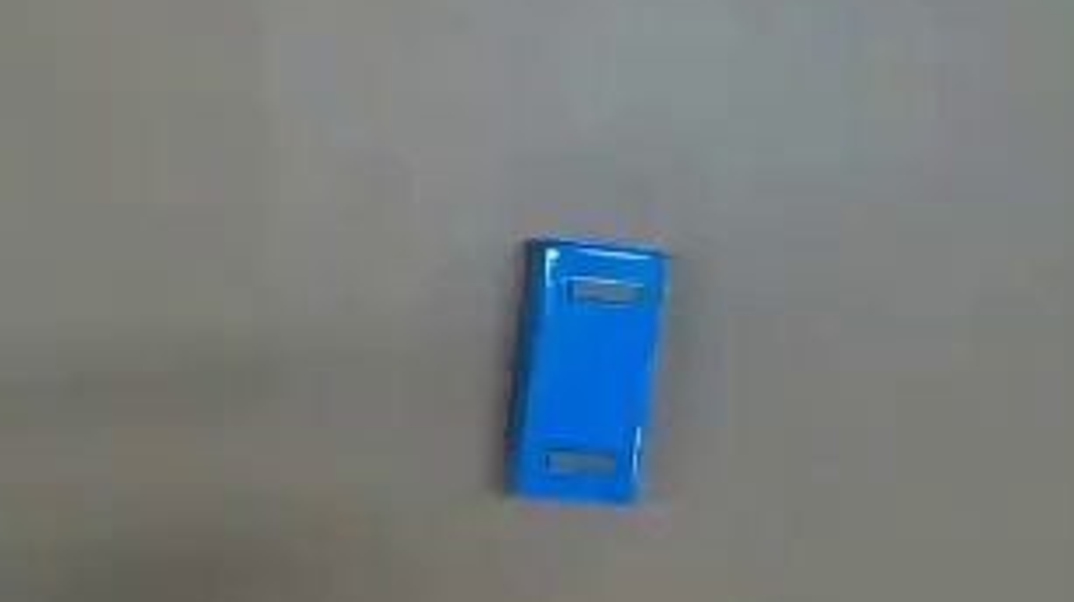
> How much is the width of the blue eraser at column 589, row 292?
2.2 inches or so.
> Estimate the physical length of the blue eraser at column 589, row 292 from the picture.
Roughly 4.2 inches.
